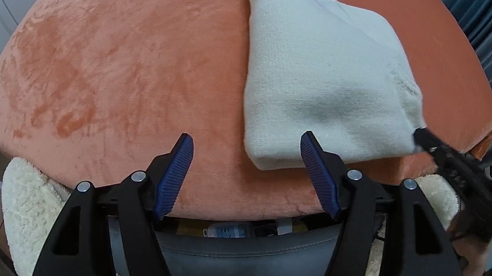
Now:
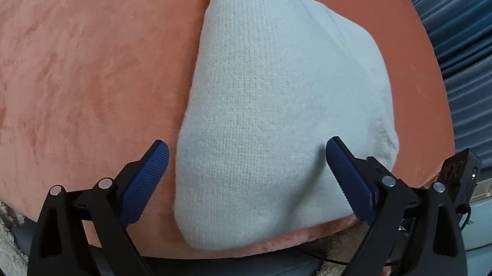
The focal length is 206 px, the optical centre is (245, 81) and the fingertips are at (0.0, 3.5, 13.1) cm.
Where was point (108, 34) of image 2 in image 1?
[182, 45]
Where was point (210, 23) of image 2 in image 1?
[254, 29]
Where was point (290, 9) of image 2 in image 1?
[309, 10]
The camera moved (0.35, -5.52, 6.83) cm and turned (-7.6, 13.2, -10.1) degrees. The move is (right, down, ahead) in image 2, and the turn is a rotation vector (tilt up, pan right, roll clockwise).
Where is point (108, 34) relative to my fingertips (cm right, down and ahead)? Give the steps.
Match in image 1: (182, 45)
Lens distortion: too large to triangulate
Depth ≈ 16.4 cm
Right of the camera ≈ -13.3 cm
Down from the camera ≈ -4.7 cm
From the fingertips = (right, down, depth) - fingertips = (-13.3, -4.7, 16.4) - (0.0, 3.5, 13.1) = (-13.3, -8.2, 3.3) cm
Is that point where the fingertips would close? no
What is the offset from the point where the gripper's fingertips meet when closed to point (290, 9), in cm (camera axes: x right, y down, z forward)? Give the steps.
Match in image 1: (309, 10)
Lens distortion: too large to triangulate
Depth ≈ 16.3 cm
Right of the camera ≈ 3.8 cm
Down from the camera ≈ -6.1 cm
From the fingertips = (right, down, depth) - fingertips = (3.8, -6.1, 16.3) - (0.0, 3.5, 13.1) = (3.8, -9.6, 3.2) cm
Is that point where the fingertips would close? no
